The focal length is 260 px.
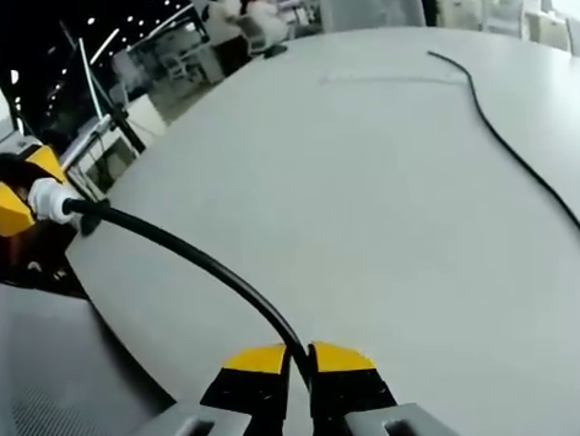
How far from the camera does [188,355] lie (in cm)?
20.5

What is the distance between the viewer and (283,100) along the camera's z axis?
0.50 metres

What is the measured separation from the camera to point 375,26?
0.81m

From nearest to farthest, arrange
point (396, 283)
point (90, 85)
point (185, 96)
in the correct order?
point (396, 283) → point (90, 85) → point (185, 96)

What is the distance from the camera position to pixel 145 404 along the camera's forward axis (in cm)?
18.1

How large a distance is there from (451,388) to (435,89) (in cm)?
44.0

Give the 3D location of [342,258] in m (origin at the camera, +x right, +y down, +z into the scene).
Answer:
(0.046, 0.035, 0.222)

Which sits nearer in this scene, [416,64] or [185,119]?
[416,64]

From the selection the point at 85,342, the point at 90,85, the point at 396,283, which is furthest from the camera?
the point at 90,85

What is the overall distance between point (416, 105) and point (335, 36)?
0.74 m

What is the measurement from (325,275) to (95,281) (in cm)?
37.4

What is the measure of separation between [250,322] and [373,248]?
0.12 meters

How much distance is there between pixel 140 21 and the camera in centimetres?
344.8

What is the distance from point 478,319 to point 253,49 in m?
3.25

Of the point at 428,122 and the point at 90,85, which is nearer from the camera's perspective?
the point at 428,122

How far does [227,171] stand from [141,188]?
8.96 inches

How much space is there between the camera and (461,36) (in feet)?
1.81

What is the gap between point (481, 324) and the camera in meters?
0.14

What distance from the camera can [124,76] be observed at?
3788 millimetres

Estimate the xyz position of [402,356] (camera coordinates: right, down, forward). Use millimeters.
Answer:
(79, 97, 151)

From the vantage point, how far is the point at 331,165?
0.31 m

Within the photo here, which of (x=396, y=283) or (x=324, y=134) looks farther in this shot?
(x=324, y=134)

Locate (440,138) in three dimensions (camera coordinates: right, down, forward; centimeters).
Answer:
(19.1, -10.1, 27.8)
